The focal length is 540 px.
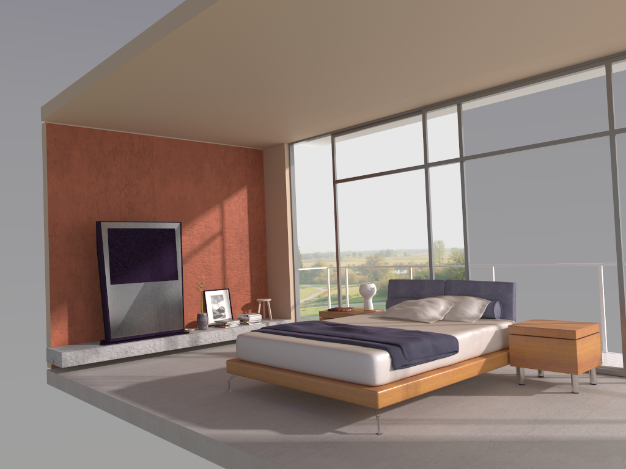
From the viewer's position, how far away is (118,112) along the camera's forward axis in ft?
21.8

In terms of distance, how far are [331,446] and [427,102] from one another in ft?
14.9

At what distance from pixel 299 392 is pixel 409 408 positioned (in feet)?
3.79

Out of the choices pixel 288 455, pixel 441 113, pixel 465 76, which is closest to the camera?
pixel 288 455

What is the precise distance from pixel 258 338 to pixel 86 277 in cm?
331

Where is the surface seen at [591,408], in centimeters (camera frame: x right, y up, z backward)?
(222, -139, -433)

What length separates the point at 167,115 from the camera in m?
6.92

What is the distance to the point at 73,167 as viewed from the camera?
282 inches

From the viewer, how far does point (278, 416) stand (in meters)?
4.45

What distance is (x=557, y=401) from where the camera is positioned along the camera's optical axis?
455cm

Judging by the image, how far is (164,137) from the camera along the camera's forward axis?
809 centimetres

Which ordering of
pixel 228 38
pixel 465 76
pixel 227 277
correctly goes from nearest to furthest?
pixel 228 38, pixel 465 76, pixel 227 277

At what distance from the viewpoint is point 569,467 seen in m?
3.20

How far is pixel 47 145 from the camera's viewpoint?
6964mm

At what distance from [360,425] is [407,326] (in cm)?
146

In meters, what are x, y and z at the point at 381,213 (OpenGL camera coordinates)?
(3.27, 1.01, -26.04)

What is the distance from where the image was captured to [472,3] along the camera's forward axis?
13.4ft

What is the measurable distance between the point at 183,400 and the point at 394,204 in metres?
21.8

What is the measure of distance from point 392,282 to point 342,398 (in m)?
2.86

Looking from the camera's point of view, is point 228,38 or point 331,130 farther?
point 331,130

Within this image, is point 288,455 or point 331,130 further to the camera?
point 331,130

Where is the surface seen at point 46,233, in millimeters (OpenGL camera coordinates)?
(-3418, 12, -6960)

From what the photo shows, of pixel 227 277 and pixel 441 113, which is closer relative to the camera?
pixel 441 113
